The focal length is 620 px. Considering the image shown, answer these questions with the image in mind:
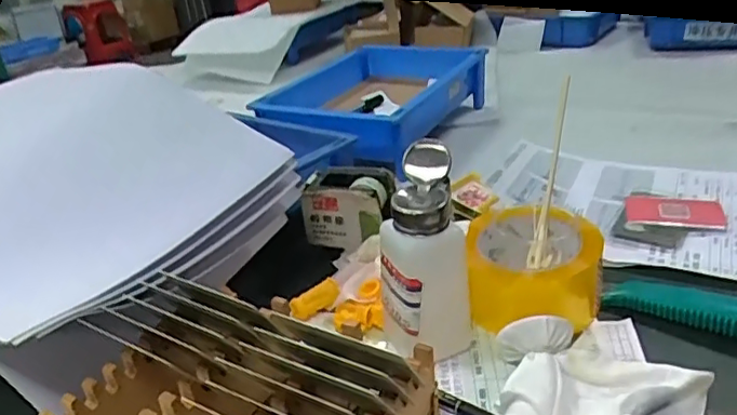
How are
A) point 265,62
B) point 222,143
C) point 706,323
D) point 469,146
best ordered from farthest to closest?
point 265,62, point 469,146, point 222,143, point 706,323

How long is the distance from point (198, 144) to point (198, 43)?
66.5cm

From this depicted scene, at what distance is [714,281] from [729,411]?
0.124m

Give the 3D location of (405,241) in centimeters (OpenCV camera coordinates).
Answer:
(2.5, 2.3, 42.0)

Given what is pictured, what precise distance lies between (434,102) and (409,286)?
1.174 feet

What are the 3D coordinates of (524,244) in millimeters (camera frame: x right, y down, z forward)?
(130, 31, 520)

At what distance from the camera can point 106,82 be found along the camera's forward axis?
52.2 centimetres

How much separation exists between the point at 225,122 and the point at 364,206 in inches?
5.38

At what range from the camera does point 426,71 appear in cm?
82.8

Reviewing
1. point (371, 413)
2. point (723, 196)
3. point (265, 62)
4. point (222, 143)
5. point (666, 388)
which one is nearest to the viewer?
point (371, 413)

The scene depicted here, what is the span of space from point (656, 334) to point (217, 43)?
0.884 metres

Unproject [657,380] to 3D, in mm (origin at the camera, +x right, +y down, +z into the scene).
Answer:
(184, 110, 398)

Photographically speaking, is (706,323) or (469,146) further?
(469,146)

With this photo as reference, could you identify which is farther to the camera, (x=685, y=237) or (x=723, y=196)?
(x=723, y=196)

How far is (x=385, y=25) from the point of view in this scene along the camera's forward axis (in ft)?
3.809

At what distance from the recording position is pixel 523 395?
15.27 inches

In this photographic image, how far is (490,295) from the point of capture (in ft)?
1.566

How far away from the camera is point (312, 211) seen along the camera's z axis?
0.565 metres

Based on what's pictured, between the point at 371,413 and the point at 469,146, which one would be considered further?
the point at 469,146

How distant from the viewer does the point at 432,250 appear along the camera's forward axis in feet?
1.396

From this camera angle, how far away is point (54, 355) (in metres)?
0.429

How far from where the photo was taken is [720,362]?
0.435 metres

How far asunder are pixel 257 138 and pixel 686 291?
13.89 inches
